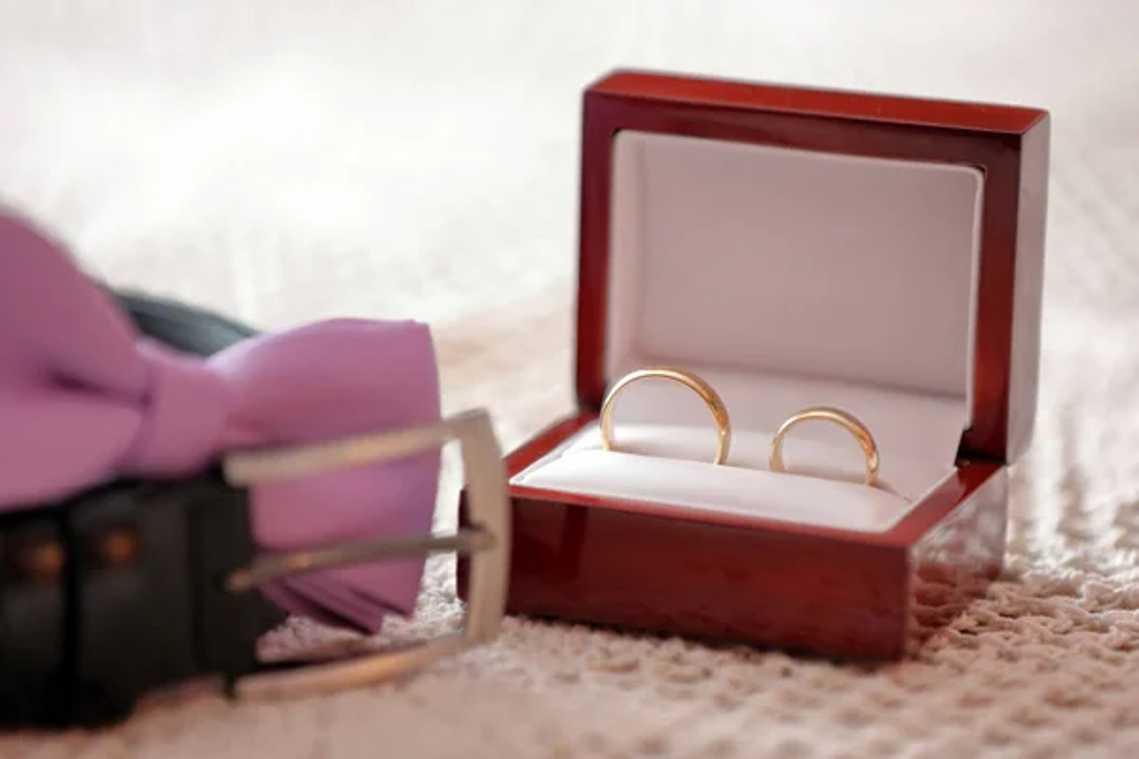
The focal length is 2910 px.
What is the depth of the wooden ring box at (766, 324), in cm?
49.3
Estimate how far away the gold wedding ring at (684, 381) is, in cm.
48.9
